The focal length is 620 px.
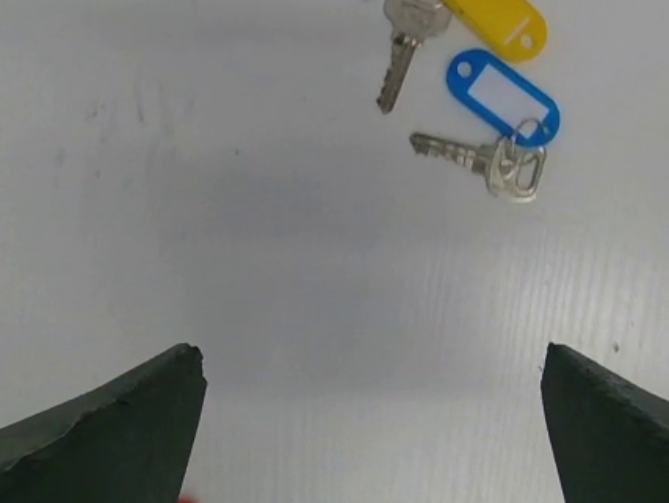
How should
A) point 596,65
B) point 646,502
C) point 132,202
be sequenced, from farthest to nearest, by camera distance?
point 132,202 > point 596,65 > point 646,502

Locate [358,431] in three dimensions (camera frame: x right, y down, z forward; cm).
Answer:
(1.0, 7.4, 25.0)

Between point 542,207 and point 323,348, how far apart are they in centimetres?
10.4

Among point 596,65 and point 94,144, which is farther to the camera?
point 94,144

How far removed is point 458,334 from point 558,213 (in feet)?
0.203

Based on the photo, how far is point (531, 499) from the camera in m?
0.244

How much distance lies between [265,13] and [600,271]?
6.53 inches

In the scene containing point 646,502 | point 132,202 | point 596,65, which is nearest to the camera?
point 646,502

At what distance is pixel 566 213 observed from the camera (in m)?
0.237

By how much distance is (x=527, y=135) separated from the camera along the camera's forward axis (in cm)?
23.5

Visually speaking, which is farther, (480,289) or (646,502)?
(480,289)

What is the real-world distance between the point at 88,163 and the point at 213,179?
5.2 cm

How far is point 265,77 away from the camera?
246 mm

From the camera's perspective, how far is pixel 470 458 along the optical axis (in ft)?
0.806

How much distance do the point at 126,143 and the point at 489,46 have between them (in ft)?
0.486

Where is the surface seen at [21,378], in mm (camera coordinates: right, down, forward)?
(-132, 54, 263)

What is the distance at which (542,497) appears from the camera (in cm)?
24.4

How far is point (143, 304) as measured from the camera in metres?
0.256

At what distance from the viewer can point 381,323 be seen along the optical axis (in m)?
0.246

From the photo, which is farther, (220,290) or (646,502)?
(220,290)

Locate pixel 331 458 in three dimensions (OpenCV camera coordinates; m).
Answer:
(-0.001, 0.086, 0.252)

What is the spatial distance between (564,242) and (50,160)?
0.684ft

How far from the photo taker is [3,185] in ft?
0.850
